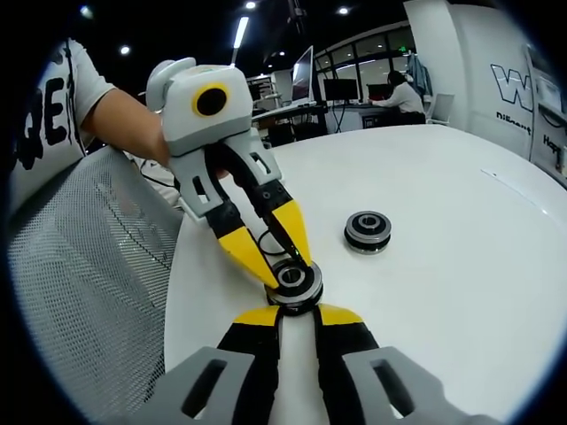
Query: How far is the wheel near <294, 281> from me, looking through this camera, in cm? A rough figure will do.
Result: 12 centimetres
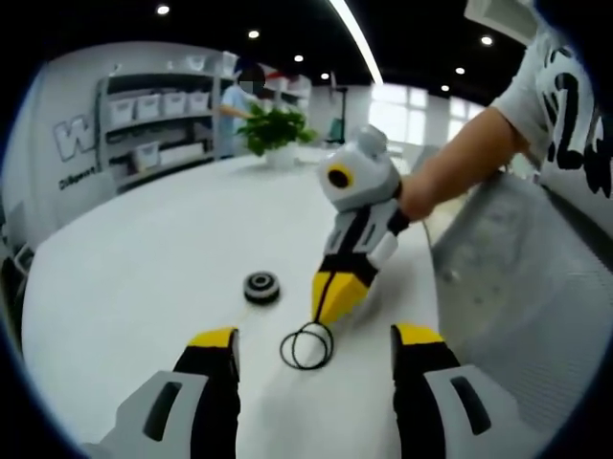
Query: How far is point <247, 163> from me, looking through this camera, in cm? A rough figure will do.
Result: 109 centimetres
